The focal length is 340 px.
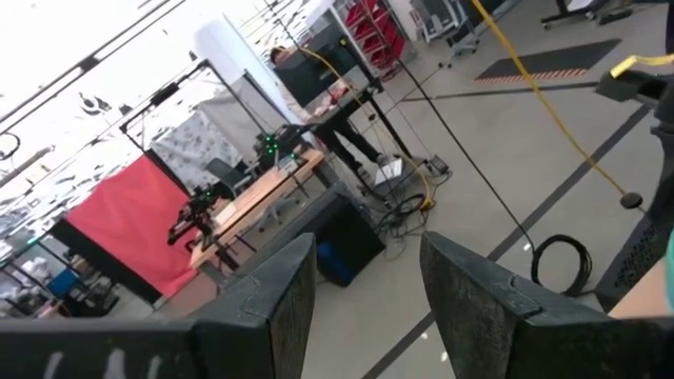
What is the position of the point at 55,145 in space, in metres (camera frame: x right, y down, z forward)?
(-3.395, -0.560, 4.020)

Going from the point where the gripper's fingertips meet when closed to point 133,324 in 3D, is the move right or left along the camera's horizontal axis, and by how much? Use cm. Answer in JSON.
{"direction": "left", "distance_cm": 3.1}

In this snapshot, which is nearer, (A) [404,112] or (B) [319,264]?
(B) [319,264]

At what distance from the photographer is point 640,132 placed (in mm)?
1896

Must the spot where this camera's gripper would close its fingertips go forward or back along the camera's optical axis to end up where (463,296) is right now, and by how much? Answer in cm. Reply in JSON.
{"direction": "back", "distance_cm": 3.2}

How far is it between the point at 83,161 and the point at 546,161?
4.873m

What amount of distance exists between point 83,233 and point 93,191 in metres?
0.584

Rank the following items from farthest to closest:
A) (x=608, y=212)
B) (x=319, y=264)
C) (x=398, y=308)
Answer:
(x=319, y=264), (x=398, y=308), (x=608, y=212)

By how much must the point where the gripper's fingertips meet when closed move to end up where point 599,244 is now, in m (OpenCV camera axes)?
(1.184, 0.220, 1.442)

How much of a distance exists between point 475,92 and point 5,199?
556.7 centimetres

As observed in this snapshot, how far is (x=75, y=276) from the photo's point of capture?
4.575 metres

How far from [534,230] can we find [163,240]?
4506 mm

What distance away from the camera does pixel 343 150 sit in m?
2.890

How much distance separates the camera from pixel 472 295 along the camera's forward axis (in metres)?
0.074

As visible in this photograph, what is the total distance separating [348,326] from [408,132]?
7.735 ft

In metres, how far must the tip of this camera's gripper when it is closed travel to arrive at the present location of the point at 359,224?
2.366

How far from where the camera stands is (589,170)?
6.314ft

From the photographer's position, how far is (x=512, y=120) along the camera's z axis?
9.361ft

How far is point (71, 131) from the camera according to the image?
399.2 centimetres

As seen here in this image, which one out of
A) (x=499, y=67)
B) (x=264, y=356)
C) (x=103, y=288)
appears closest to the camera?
(x=264, y=356)

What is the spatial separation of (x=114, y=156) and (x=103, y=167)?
7.86 inches

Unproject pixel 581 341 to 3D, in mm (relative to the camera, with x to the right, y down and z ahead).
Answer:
(33, 21, 47)

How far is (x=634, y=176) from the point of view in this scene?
1.700 meters

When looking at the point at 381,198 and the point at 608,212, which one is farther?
the point at 381,198

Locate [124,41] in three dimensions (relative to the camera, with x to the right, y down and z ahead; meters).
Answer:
(-2.154, -1.514, 3.376)

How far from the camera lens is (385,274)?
2.331m
